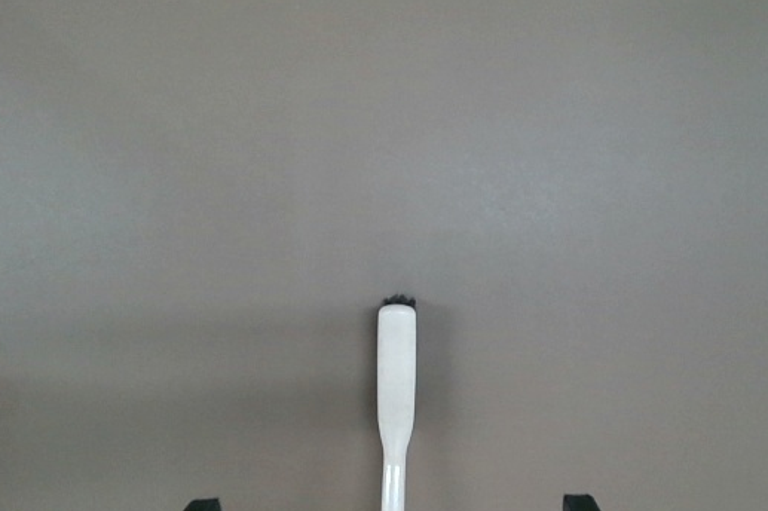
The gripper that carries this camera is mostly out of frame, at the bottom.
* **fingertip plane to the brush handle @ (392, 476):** 40cm.
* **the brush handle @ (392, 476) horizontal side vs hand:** Left.
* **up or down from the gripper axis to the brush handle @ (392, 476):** Down.
